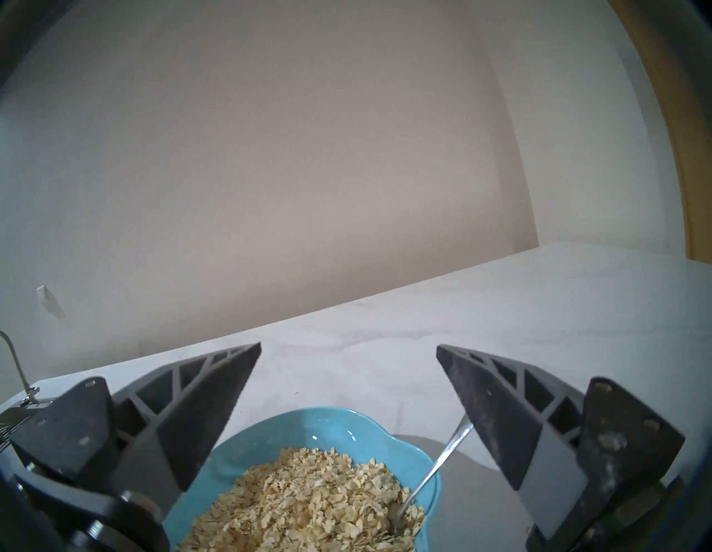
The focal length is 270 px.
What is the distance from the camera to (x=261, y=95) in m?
0.86

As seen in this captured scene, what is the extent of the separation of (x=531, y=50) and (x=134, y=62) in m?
1.42

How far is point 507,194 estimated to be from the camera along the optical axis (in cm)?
93.8

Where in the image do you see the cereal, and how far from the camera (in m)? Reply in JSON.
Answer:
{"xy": [308, 501], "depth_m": 0.198}

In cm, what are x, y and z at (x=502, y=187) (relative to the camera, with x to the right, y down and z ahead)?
(54.9, -31.3, 93.3)

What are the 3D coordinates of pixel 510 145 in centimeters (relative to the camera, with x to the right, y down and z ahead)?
(57.4, -46.5, 90.5)

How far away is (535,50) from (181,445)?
1.10m

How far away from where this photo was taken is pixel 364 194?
3.058 feet

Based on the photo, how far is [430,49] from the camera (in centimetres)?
83.9

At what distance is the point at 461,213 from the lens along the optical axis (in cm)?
95.0

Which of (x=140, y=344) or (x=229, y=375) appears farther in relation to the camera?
(x=140, y=344)

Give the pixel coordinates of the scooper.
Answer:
(443,463)

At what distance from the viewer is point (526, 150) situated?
86.9cm

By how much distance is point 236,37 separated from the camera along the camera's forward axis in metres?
0.82

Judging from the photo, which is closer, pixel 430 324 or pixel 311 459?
pixel 311 459

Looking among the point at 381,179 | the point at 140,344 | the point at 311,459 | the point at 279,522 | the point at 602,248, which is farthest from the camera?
the point at 140,344

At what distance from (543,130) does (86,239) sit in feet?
5.73

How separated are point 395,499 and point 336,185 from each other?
0.88 m

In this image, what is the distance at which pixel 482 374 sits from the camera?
0.264 ft
